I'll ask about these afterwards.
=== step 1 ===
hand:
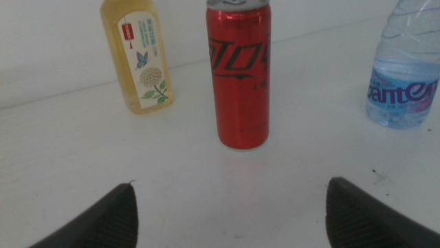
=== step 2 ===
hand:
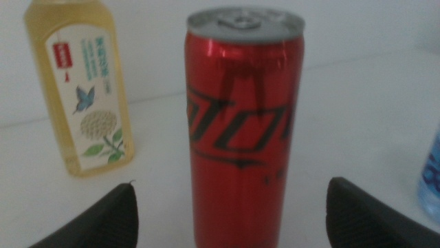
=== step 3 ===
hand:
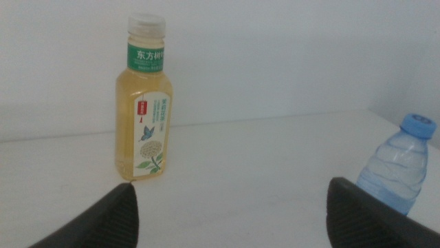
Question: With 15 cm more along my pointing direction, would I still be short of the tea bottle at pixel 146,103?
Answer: Yes

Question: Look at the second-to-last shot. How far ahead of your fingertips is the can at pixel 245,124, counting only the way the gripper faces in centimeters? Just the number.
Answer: 4.0

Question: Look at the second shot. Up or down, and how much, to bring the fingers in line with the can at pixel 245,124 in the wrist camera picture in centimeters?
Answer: up by 1.6

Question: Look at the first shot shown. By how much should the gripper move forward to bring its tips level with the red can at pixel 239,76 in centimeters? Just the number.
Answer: 17.2

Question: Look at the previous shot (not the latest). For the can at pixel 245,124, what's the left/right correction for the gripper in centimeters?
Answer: right by 0.7

